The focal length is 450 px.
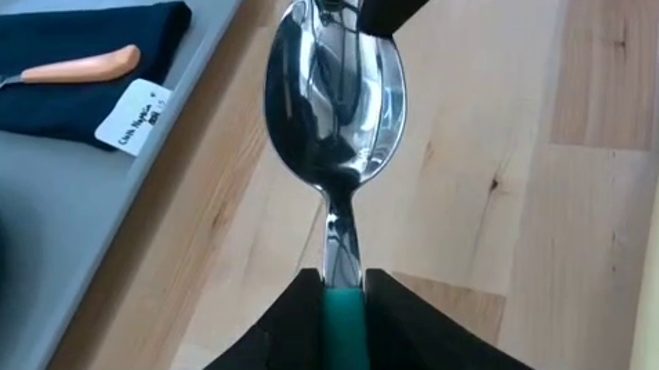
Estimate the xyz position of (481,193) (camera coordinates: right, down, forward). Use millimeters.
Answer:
(67, 4, 202)

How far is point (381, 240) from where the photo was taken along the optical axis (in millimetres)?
203

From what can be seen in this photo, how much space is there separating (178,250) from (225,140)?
71 mm

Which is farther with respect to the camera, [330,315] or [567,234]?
[567,234]

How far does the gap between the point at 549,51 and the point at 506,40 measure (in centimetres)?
2.2

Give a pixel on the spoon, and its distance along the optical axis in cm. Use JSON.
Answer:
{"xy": [333, 93], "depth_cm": 11.2}

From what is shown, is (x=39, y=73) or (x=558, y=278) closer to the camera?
(x=558, y=278)

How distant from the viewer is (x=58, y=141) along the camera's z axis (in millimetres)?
302

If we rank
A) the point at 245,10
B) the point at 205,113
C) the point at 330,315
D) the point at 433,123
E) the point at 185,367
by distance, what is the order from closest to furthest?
the point at 330,315
the point at 185,367
the point at 433,123
the point at 205,113
the point at 245,10

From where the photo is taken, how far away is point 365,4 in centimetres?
11.4

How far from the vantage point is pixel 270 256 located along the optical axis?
215 millimetres

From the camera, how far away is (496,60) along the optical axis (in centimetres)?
23.7

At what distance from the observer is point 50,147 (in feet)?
0.99

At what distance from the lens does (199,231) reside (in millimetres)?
234

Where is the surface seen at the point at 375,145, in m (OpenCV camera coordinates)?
(0.011, -0.010, 0.114)

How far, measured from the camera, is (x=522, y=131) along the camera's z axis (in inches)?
8.34

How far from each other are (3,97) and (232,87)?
7.69 inches

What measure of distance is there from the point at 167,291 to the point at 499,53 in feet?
0.69
